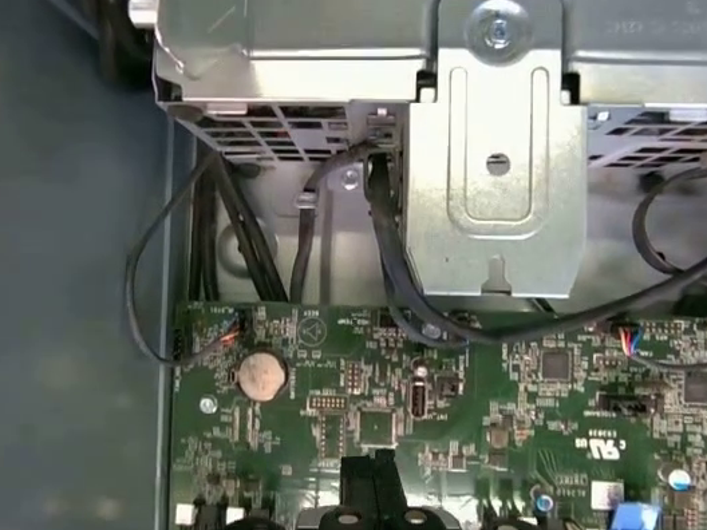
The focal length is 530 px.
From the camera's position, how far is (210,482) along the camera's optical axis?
0.227 m

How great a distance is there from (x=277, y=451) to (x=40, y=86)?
0.164m

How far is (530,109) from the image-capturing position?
0.144 m

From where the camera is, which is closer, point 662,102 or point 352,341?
point 662,102

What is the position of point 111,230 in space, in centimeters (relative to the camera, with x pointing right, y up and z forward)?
(-8.1, 1.1, 17.5)

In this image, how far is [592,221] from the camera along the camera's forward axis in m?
0.238

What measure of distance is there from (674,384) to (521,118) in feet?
0.482

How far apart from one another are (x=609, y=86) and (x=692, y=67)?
0.023 meters

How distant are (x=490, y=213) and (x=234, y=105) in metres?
0.079

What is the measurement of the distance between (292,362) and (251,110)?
0.366 feet

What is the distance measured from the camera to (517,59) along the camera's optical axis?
0.144 meters

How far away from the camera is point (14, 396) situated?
12.7 centimetres

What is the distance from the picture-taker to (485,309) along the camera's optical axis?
232 millimetres

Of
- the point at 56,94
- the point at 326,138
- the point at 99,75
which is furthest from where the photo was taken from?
the point at 326,138

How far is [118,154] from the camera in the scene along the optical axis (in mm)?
178

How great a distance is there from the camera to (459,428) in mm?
224

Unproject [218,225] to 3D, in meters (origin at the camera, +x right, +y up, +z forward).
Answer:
(-0.062, 0.018, 0.245)

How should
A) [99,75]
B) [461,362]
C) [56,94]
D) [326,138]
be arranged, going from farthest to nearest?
1. [461,362]
2. [326,138]
3. [99,75]
4. [56,94]

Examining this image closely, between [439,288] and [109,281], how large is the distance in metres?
0.110

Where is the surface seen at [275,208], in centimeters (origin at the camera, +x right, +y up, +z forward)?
(-3.6, 2.6, 24.6)

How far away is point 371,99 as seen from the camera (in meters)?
0.148

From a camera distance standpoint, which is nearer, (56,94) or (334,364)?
(56,94)

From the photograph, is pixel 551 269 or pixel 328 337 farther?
pixel 328 337
